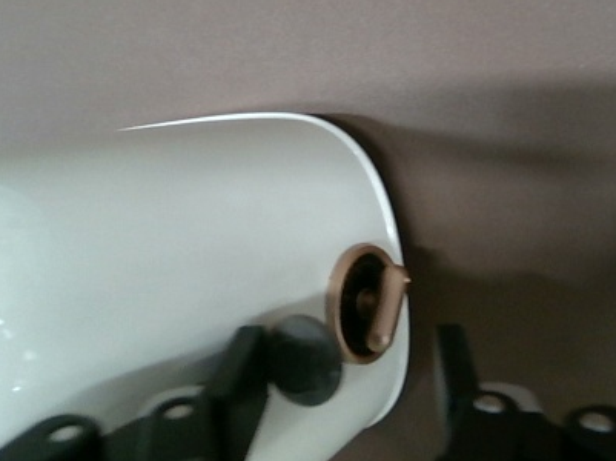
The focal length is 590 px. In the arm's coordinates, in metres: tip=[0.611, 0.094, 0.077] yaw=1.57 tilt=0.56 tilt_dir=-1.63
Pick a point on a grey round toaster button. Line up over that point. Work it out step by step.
Grey round toaster button: at (304, 360)
Spot straight below the gripper: (353, 349)
Offset right in the image ≈ -0.010 m
Offset up in the image ≈ -0.001 m
Image right, in the arm's axes = (cos(yaw), sin(yaw)) = (cos(1.57), sin(1.57)) = (0.001, 1.000)
Image up, in the arm's axes = (-sin(yaw), cos(yaw)) = (-1.000, 0.001)
Move = offset right × image right + offset up × image up = -0.010 × (0.001, 1.000) + (-0.001) × (-1.000, 0.001) = (0.001, -0.010) m
New position = tip + move = (0.611, 0.094) + (0.001, -0.010) = (0.612, 0.084) m
Length of the move = √(0.001² + (-0.010)²) = 0.010 m
Lined up already (within 0.02 m)? 0.010 < 0.02, so yes
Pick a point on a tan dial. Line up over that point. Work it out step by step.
Tan dial: at (369, 300)
Spot straight below the gripper: (353, 349)
Offset right in the image ≈ -0.021 m (as if seen from straight overhead; perspective puts the point's pixel right of the landing spot)
Offset up in the image ≈ -0.002 m
Image right, in the arm's axes = (cos(yaw), sin(yaw)) = (cos(1.57), sin(1.57)) = (0.001, 1.000)
Image up, in the arm's axes = (-sin(yaw), cos(yaw)) = (-1.000, 0.001)
Move = offset right × image right + offset up × image up = -0.021 × (0.001, 1.000) + (-0.002) × (-1.000, 0.001) = (0.002, -0.021) m
New position = tip + move = (0.611, 0.094) + (0.002, -0.021) = (0.613, 0.073) m
Length of the move = √(0.002² + (-0.021)²) = 0.021 m
Lined up already (within 0.02 m)? 0.021 ≥ 0.02, so no
